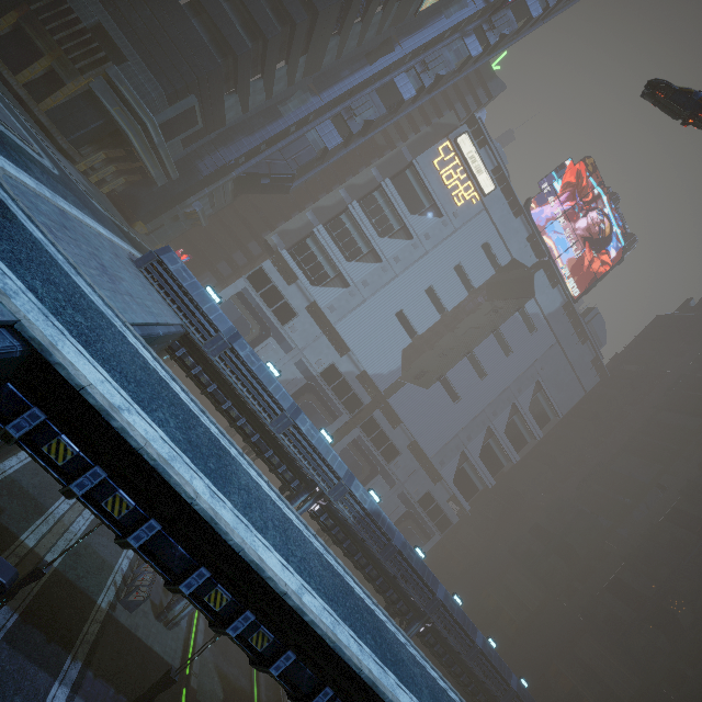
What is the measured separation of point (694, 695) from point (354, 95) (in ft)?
236

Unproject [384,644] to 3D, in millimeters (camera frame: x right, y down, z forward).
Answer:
(937, 8222, 9836)

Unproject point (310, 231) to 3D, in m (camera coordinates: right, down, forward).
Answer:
(-5.46, -16.23, 47.88)

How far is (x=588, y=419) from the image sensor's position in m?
64.3

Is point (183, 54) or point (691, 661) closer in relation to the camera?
point (183, 54)

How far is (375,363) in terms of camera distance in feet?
166

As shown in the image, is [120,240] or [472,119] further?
[472,119]

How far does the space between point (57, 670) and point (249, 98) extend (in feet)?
138

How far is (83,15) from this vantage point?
936 inches

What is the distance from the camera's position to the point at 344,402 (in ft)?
164

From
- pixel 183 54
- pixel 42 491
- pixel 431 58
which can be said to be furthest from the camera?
pixel 431 58

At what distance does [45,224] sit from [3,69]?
80.7 feet

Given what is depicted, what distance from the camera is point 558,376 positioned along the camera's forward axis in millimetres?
60906

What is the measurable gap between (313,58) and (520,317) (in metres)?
45.5

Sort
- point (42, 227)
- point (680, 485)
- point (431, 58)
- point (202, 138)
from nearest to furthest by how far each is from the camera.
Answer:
point (42, 227) < point (202, 138) < point (431, 58) < point (680, 485)

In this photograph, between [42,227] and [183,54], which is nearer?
[42,227]

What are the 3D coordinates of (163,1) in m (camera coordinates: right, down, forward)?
(-13.60, -25.40, 25.52)

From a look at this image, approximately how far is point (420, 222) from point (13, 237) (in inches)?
1973

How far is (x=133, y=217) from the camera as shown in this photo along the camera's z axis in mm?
33344

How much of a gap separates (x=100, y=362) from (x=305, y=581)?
6253mm

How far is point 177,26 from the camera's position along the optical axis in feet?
84.9

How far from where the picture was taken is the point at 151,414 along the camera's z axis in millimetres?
6867

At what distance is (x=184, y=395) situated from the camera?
9.75m
